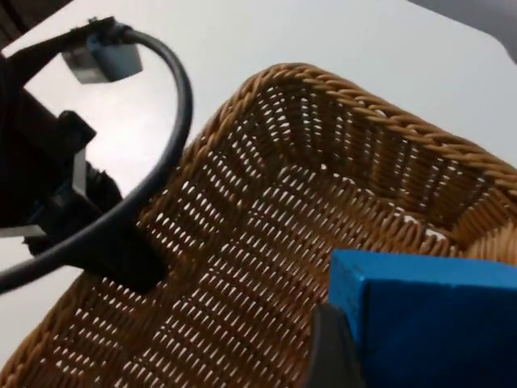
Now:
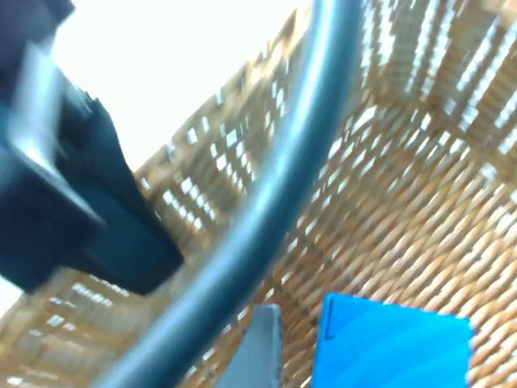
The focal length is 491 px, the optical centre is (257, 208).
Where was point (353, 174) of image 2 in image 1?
[280, 204]
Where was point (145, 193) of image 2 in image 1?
[138, 226]
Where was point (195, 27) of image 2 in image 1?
[173, 120]
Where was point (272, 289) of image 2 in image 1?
[233, 289]
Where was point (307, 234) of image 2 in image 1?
[254, 249]
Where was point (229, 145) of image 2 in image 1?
[191, 193]
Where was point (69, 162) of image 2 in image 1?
[92, 203]
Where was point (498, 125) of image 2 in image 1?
[368, 161]
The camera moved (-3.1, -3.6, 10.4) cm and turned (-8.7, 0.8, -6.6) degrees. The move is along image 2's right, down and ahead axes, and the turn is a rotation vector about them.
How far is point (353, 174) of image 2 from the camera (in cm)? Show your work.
Same point in image 1: (280, 204)
Lens distortion: small
Corrected for the turn = (280, 204) rotated by (8.7, -0.8, 6.6) degrees = (278, 131)
Parallax in x = 278 - 353 = -75 px
Pixels from centre = 278 - 257 = 21 px
Depth = (focal length * move right - pixels from centre * move ahead) / parallax = (491 * (-3.1) - 21 * 10.4) / (-75) = (-1522.1 - 218.4) / (-75) = -1740.5 / (-75) = 23.2 cm
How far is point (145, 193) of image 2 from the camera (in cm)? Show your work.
Same point in image 1: (138, 226)
Lens distortion: small
Corrected for the turn = (138, 226) rotated by (8.7, -0.8, 6.6) degrees = (133, 137)
Parallax in y = 137 - 193 = -56 px
Pixels from centre = 137 - 208 = -71 px
Depth = (focal length * move down - pixels from centre * move ahead) / parallax = (491 * (-3.6) - (-71) * 10.4) / (-56) = (-1767.6 - (-738.4)) / (-56) = -1029.2 / (-56) = 18.4 cm
